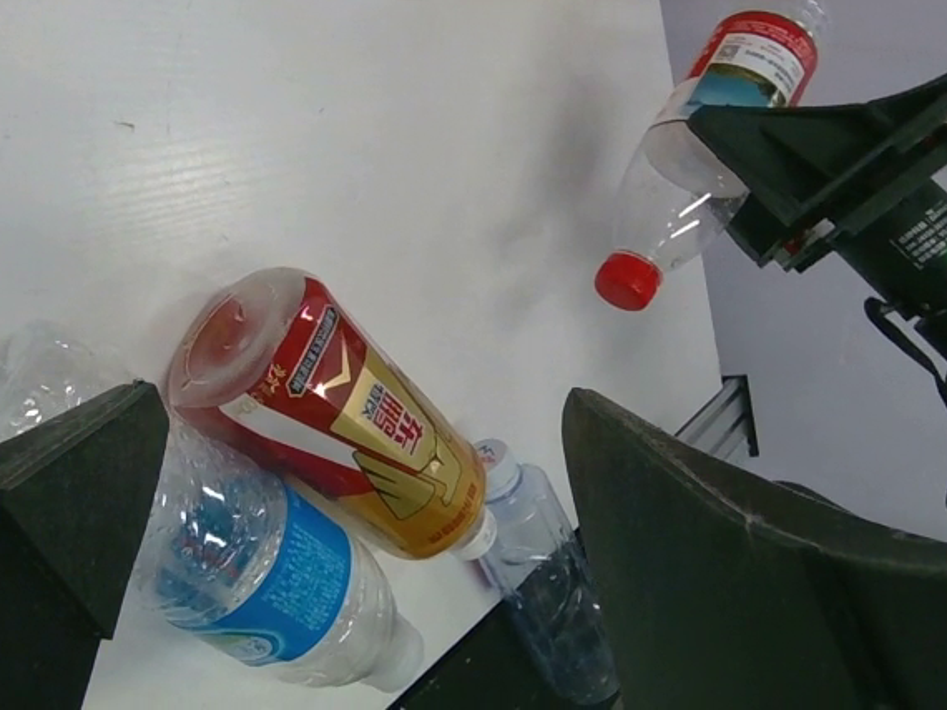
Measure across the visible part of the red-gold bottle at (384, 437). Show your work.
Actual span ≈ 15.4 cm
Endpoints: (199, 317), (486, 504)
Span in the image = √((486 - 199)² + (504 - 317)²) = 343 px
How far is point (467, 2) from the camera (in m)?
0.462
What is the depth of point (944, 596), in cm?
4.7
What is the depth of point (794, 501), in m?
0.087
